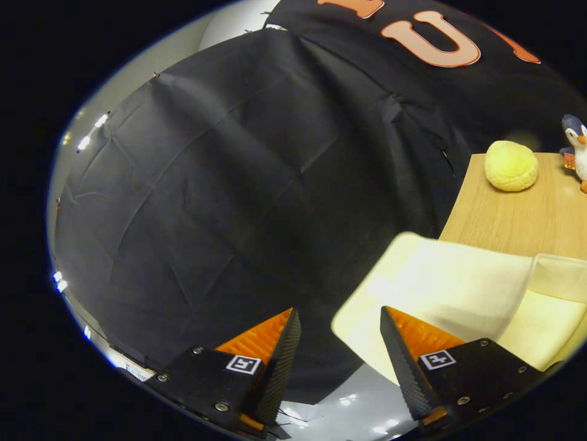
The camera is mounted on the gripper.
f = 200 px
- Please compare the black cloth wall at pixel (x=232, y=183) and the spot at pixel (x=343, y=251) and say which is nearer to the camera.
- The black cloth wall at pixel (x=232, y=183), it seems.
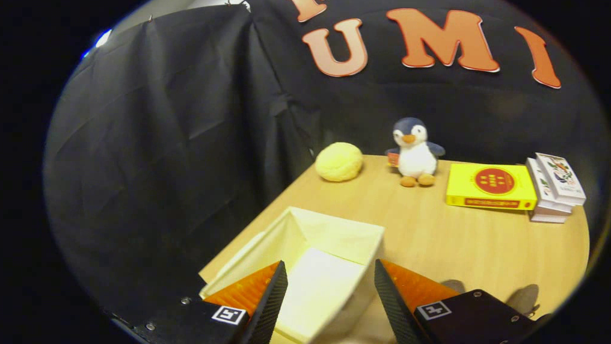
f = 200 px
- Please compare the plush penguin toy at pixel (x=415, y=151) and the fuzzy pale yellow ball at pixel (x=339, y=162) and say which is nearer to the camera.
- The plush penguin toy, it seems.
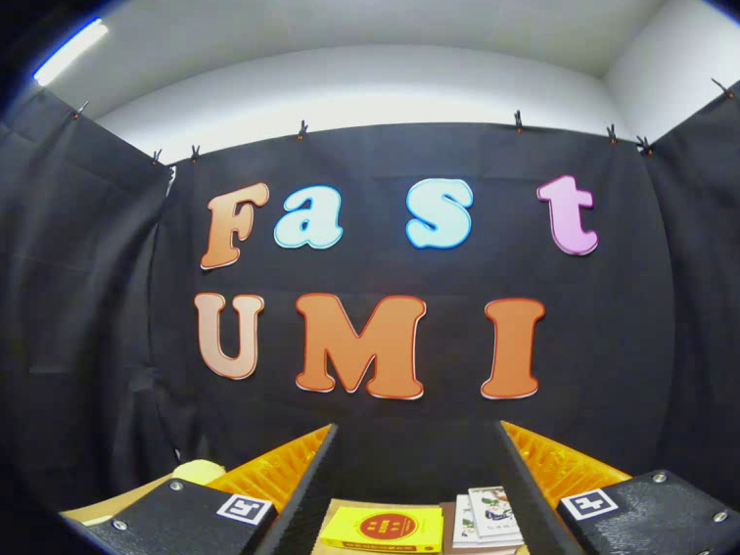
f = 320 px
- Please compare the spot at pixel (x=430, y=99) and the black cloth wall at pixel (x=405, y=440) and say which is nearer to the camera.
- The black cloth wall at pixel (x=405, y=440), it seems.
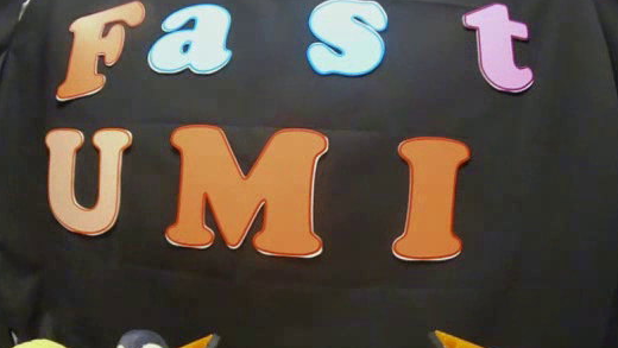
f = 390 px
- Please compare the spot at pixel (x=172, y=7) and the spot at pixel (x=327, y=266) and say which is nearer to the camera.
- The spot at pixel (x=327, y=266), it seems.
